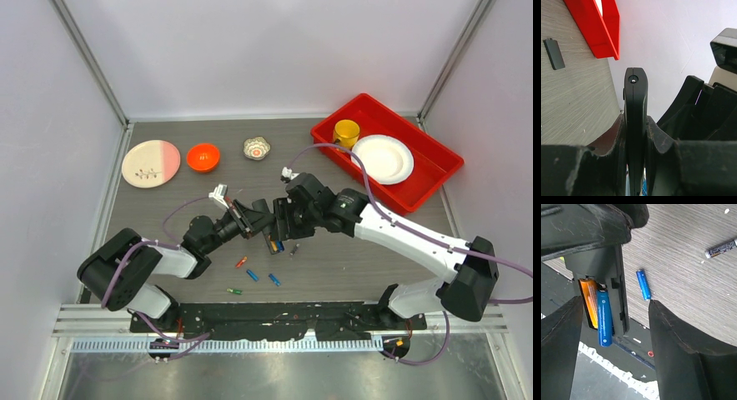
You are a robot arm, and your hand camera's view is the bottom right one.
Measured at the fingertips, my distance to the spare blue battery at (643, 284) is 16.0 cm.
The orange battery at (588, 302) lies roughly 2.0 cm from the fingertips.
